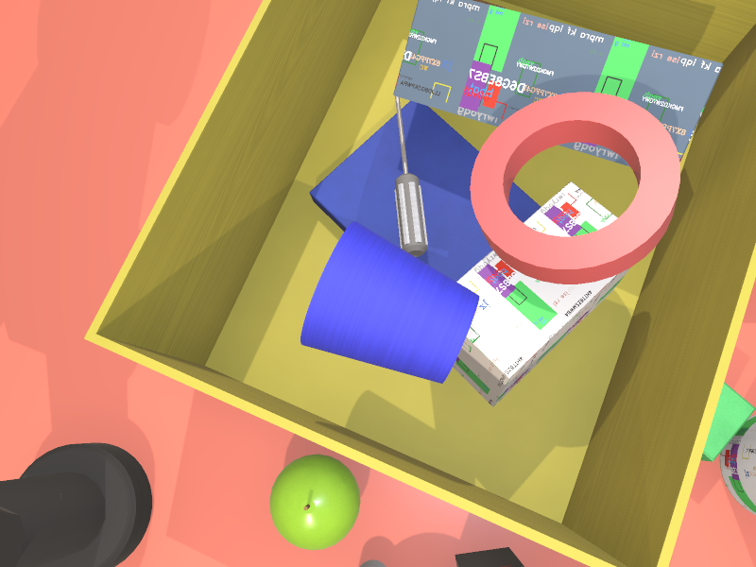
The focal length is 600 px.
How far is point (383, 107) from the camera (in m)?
0.514
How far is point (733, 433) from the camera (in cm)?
39.6
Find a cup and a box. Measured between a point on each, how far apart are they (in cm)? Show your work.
Cup: pixel (387, 308), depth ≈ 29.9 cm
Box: pixel (542, 62), depth ≈ 39.1 cm
Offset in the image plane ≈ 18.7 cm
Depth offset = 39.1 - 29.9 = 9.2 cm
Distance = √(offset in the image plane² + depth offset²) = √(18.7² + 9.2²) = 20.8 cm
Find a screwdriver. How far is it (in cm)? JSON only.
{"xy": [409, 203], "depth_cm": 44.7}
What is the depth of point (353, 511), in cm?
40.3
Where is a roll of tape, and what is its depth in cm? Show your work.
Location: (575, 126)
Edge pixels: (471, 188), (678, 188)
Span in pixels = 678 - 471 = 207 px
Real span ≈ 11.3 cm
Depth = focal length × real span / span in pixels = 600 × 11.3 / 207 = 32.8 cm
